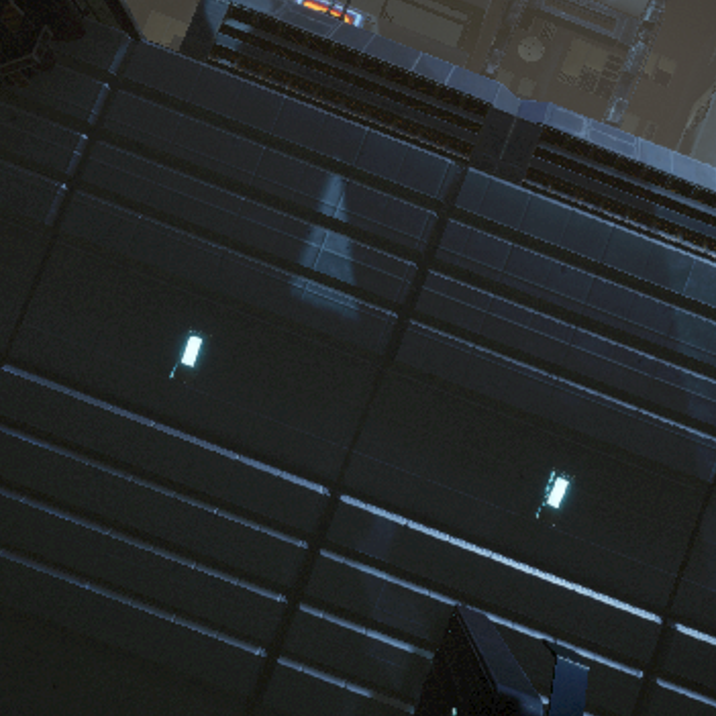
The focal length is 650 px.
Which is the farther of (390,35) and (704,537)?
(390,35)

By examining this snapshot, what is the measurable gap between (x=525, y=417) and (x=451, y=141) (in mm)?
5131

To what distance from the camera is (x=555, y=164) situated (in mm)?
11950

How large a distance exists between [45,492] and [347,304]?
584cm

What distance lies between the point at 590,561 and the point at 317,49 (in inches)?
404

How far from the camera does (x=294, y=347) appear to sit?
1123 centimetres

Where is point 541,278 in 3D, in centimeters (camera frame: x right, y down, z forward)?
(314, -132, 1108)

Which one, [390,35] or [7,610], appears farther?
[390,35]

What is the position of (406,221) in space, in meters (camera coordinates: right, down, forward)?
(0.85, -2.28, 11.22)

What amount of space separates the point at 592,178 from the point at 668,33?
22569 millimetres

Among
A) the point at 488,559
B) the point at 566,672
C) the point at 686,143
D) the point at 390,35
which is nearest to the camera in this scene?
the point at 566,672

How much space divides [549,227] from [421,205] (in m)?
2.23

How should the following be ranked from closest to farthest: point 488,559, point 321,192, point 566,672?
point 566,672 → point 488,559 → point 321,192

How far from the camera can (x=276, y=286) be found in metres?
11.1

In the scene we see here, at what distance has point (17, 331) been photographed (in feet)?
37.7

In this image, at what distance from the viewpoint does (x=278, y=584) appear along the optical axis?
1061cm

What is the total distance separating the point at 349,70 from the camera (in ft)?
39.4

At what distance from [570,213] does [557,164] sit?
1277mm

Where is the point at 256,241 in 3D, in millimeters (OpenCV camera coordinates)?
(-1692, -1920, 11222)

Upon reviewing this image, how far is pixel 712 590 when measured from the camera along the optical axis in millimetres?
10652

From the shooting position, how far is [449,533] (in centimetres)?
1104

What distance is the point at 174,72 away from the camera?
11570 mm
